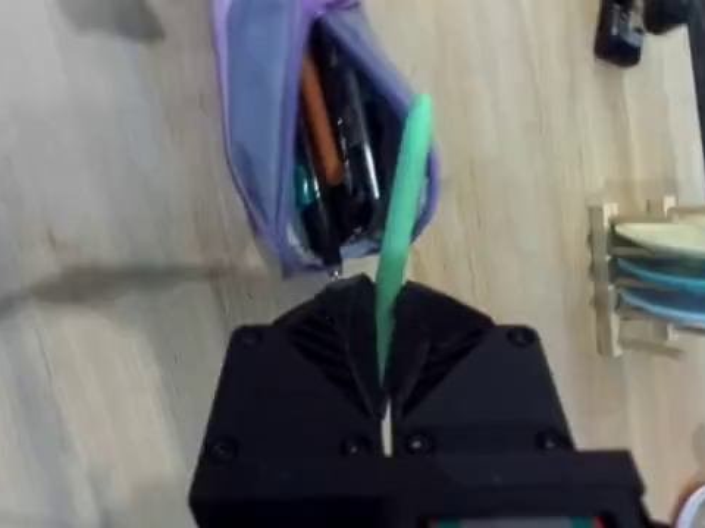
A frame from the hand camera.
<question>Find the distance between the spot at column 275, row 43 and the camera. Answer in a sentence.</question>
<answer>The camera is 0.268 meters from the spot at column 275, row 43.</answer>
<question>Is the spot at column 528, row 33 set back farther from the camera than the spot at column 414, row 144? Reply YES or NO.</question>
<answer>YES.</answer>
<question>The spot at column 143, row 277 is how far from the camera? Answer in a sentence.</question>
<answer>It's 0.322 meters away.</answer>
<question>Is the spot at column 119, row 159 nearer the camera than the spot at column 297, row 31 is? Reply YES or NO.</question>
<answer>NO.</answer>
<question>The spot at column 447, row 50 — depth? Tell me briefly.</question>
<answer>0.382 meters or so.</answer>
